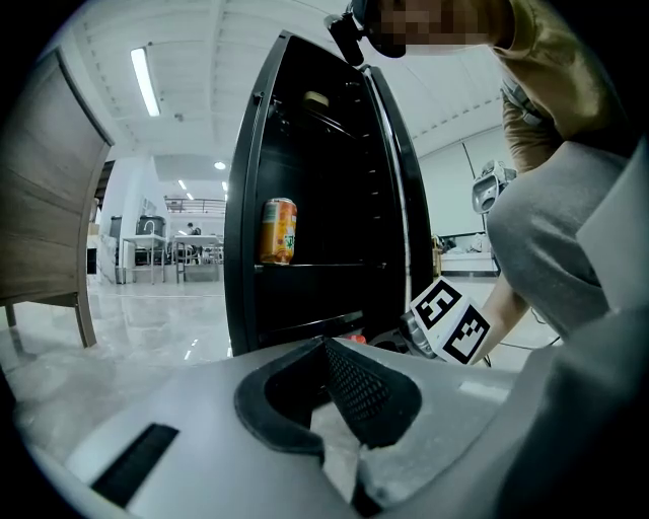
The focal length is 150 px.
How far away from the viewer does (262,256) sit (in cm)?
24.5

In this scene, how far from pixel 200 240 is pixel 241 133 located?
110.97 inches

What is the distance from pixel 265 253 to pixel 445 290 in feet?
0.845

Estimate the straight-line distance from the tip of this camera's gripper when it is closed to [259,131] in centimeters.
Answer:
26.5

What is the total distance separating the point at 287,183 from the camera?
0.467 metres

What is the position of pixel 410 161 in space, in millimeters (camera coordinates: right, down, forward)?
(220, -248, 322)

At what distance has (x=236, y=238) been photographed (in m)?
0.168

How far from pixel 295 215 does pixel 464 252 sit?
303.0cm

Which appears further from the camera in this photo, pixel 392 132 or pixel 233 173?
pixel 392 132

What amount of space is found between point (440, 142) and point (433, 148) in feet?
0.634

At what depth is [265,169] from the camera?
429mm

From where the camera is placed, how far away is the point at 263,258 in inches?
9.64

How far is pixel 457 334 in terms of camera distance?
109 mm

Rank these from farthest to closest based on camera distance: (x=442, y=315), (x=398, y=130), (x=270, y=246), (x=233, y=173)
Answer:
1. (x=398, y=130)
2. (x=270, y=246)
3. (x=233, y=173)
4. (x=442, y=315)

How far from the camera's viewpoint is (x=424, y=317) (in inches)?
5.95

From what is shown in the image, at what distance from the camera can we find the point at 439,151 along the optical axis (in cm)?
233.7

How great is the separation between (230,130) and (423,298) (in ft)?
12.674

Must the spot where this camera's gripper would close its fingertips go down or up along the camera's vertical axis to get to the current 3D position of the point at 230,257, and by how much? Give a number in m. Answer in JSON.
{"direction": "up", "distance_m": 0.055}

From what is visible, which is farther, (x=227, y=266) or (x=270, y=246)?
(x=270, y=246)

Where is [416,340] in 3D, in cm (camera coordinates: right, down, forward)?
(11.0, 9.6, 15.4)

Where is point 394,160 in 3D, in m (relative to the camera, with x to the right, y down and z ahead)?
(0.191, -0.264, 0.349)

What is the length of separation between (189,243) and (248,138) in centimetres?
290.8

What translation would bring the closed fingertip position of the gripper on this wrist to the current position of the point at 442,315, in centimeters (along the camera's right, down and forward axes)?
(11.4, 0.5, 1.9)

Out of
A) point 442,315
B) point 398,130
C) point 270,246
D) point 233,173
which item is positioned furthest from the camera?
point 398,130

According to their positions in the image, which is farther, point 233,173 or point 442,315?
point 233,173

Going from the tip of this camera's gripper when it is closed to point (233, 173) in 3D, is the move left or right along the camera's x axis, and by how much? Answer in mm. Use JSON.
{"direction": "left", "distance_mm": 124}

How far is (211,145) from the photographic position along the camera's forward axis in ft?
7.821
